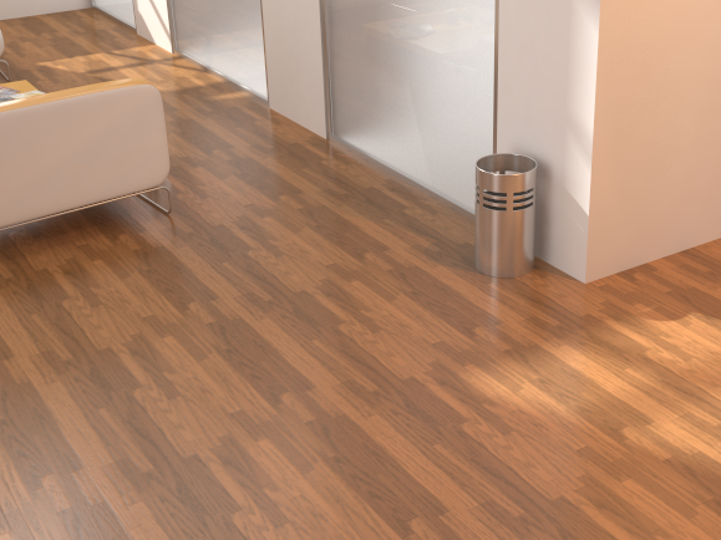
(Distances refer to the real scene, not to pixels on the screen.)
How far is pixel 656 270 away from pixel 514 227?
635mm

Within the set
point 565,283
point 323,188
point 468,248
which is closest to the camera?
point 565,283

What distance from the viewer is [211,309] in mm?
4330

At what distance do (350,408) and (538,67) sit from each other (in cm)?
159

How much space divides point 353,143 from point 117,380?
2.39m

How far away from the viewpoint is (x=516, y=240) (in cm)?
440

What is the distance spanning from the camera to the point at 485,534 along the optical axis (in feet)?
10.0

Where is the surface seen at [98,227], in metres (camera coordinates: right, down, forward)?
(-1.19, -0.20, 5.10)

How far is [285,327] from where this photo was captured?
417cm

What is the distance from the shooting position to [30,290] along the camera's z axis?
4.54 meters

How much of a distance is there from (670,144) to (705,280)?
56 centimetres

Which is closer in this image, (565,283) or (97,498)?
(97,498)

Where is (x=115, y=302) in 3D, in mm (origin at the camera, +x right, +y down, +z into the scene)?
(-964, 129, 4410)

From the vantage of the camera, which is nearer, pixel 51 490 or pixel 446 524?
pixel 446 524

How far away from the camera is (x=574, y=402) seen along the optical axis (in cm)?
363

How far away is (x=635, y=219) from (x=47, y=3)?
6.23m

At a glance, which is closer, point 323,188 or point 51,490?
point 51,490

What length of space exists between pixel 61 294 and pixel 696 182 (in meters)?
2.64

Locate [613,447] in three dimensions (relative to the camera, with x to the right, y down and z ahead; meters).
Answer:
(0.78, 0.55, 3.40)

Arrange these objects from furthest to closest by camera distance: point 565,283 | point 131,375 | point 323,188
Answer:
point 323,188, point 565,283, point 131,375

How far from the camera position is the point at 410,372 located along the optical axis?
12.6 ft

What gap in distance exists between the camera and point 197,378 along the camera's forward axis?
3869 millimetres

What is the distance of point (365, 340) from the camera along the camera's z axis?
4062mm
